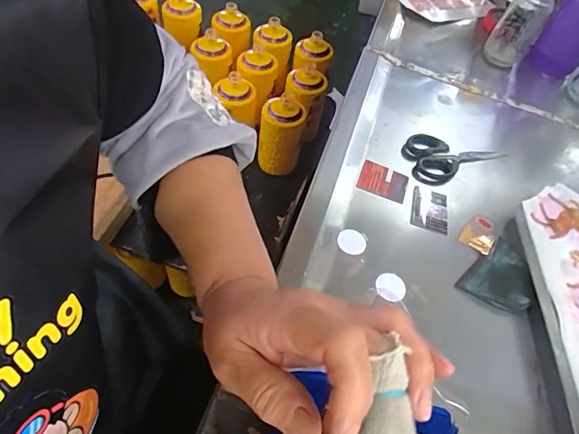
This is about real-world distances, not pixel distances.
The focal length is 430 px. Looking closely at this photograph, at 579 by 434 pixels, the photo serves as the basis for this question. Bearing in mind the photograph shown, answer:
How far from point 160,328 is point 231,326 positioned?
0.263 metres

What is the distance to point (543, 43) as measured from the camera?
636 millimetres

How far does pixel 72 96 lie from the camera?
22.4cm

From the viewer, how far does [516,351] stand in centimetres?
37.8

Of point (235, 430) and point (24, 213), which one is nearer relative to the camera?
point (24, 213)

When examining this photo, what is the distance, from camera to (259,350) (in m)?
0.213

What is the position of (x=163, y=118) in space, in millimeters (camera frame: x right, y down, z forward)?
(-93, -73, 317)

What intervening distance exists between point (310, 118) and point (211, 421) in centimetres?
72.0

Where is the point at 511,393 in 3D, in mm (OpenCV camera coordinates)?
(188, 150, 364)

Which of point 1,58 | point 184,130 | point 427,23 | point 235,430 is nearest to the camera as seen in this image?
point 1,58

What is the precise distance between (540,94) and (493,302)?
1.412 ft

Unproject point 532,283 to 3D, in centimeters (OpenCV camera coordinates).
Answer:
(23.1, 6.3, 40.8)

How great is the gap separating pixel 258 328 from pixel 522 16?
0.603 meters

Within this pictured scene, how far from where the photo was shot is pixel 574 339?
0.388 m

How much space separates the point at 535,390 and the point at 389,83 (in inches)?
15.32

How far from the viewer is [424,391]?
193 millimetres

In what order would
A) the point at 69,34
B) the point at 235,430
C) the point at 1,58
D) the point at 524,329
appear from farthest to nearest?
the point at 524,329 > the point at 235,430 > the point at 69,34 > the point at 1,58

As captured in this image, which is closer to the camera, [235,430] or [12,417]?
[12,417]

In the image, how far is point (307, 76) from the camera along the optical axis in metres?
0.888

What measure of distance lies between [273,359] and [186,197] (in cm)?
15.5

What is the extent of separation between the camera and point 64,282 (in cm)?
23.9

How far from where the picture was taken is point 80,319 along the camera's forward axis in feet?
0.831

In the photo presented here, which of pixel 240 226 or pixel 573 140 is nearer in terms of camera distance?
pixel 240 226
